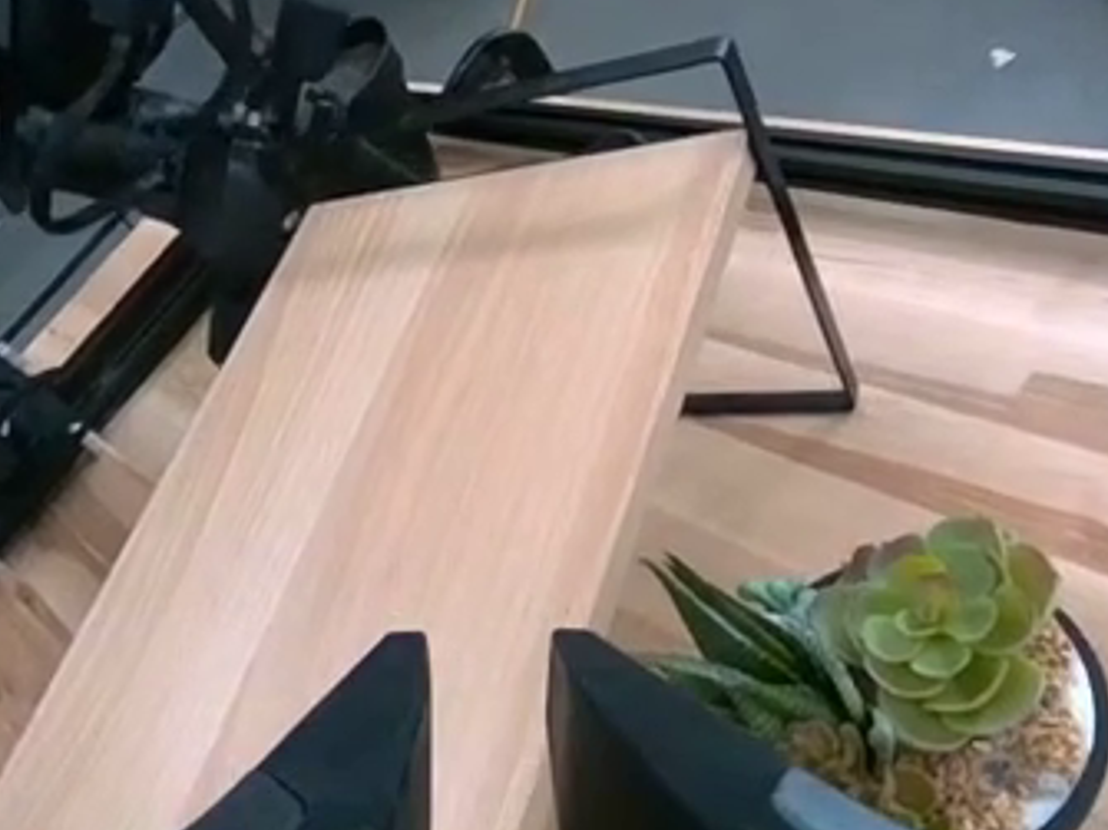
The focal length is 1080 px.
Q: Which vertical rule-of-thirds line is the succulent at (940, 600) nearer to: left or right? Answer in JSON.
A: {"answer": "right"}
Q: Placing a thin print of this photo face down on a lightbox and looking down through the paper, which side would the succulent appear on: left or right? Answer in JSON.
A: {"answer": "left"}
